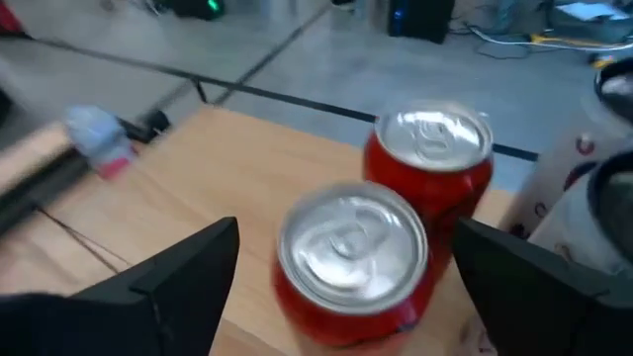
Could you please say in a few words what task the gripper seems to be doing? Grasping a drink can
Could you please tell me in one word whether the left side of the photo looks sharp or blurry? Blurry
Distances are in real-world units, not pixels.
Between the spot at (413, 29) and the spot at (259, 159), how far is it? 252 cm.
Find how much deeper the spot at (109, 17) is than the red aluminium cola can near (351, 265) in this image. 321 cm.
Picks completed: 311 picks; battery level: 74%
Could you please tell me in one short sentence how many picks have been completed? 311 picks have been completed.
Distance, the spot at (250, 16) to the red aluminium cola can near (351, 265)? 341 cm.
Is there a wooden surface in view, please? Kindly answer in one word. Yes
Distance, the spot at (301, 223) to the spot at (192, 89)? 241 cm.
